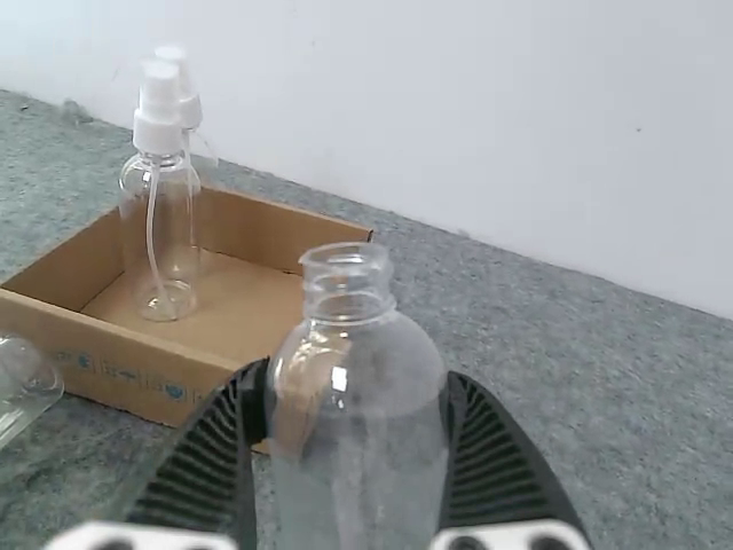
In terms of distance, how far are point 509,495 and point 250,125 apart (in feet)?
1.669

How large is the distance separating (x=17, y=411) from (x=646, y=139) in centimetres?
48.0

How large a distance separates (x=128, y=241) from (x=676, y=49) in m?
0.413

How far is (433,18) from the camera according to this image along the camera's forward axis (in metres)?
0.434

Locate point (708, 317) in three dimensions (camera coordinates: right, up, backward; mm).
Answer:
(300, -38, -469)

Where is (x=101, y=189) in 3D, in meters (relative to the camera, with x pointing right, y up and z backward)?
(-0.260, 0.081, -0.490)

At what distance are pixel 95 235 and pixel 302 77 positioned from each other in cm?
24.7

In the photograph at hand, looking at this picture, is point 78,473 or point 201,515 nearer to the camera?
point 201,515

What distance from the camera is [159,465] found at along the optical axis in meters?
0.090

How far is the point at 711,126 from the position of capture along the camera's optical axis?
0.408m

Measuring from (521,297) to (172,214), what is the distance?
29.4 centimetres

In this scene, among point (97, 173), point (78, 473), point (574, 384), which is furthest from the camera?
point (97, 173)

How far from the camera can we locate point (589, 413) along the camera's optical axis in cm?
35.6

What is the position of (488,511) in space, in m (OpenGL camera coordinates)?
(0.018, -0.038, -0.084)

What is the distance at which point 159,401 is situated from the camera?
10.55 inches

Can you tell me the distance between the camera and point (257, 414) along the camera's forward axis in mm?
117

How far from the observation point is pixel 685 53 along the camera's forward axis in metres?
0.387

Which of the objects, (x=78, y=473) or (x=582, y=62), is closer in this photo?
(x=78, y=473)

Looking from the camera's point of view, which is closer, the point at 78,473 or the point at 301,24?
the point at 78,473

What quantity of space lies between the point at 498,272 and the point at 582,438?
0.180 m

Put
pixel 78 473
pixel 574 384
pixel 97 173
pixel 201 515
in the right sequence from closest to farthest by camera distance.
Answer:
1. pixel 201 515
2. pixel 78 473
3. pixel 574 384
4. pixel 97 173

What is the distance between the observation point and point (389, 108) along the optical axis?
0.484 metres

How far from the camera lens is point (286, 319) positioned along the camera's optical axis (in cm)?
36.9
